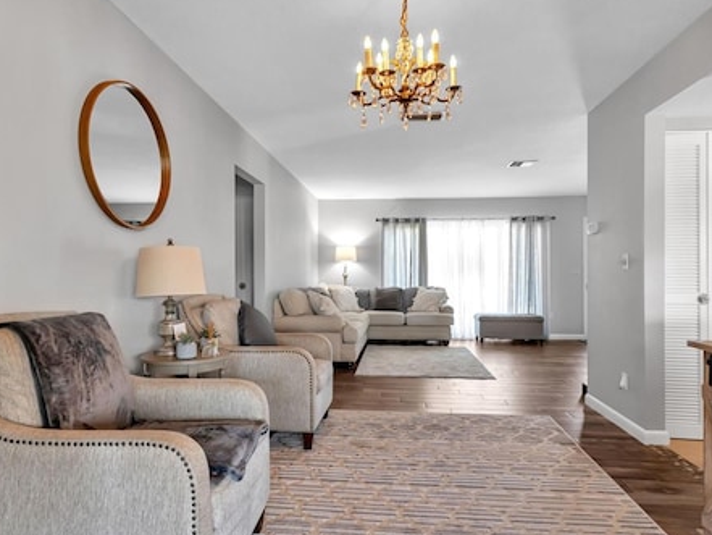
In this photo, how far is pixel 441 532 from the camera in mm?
2028

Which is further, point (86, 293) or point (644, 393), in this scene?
point (644, 393)

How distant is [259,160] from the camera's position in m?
5.21

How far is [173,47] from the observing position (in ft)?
10.1

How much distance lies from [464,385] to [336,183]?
3.79 metres

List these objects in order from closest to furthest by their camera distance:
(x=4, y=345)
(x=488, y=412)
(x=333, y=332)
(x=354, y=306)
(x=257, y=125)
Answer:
(x=4, y=345) < (x=488, y=412) < (x=257, y=125) < (x=333, y=332) < (x=354, y=306)

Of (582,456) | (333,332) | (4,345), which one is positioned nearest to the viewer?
(4,345)

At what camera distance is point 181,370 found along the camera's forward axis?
101 inches

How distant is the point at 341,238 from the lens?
8950 millimetres

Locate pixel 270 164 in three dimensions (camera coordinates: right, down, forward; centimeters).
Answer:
(-99, -118, 570)

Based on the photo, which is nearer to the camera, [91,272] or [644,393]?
[91,272]

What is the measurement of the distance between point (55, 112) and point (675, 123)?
3.65 metres

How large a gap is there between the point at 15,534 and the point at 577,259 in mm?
8857

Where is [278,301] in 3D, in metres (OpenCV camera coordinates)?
(-0.98, 0.44, 6.14)

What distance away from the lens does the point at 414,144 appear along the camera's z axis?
532 cm

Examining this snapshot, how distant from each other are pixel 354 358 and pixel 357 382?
2.70 feet

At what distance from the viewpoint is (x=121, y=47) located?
2.69 meters

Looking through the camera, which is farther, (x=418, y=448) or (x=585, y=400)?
(x=585, y=400)

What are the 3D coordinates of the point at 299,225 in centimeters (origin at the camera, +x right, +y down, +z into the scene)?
(-85, -61, 736)

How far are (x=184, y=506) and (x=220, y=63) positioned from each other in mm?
2856

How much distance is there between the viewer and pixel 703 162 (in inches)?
130

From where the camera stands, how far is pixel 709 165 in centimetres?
330

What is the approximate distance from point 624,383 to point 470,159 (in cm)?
334
